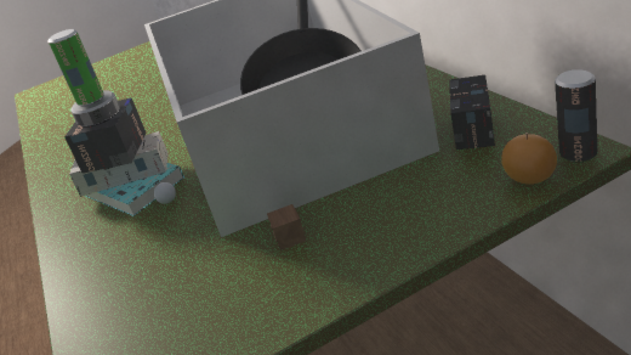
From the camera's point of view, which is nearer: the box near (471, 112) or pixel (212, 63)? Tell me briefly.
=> The box near (471, 112) is nearer the lens.
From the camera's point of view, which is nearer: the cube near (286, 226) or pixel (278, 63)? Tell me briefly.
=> The cube near (286, 226) is nearer the lens.
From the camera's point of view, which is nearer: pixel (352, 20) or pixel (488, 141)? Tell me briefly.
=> Pixel (488, 141) is nearer the lens.
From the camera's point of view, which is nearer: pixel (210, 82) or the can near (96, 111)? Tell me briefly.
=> The can near (96, 111) is nearer the lens.
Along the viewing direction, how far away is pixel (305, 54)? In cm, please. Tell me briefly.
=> 123 cm from the camera.
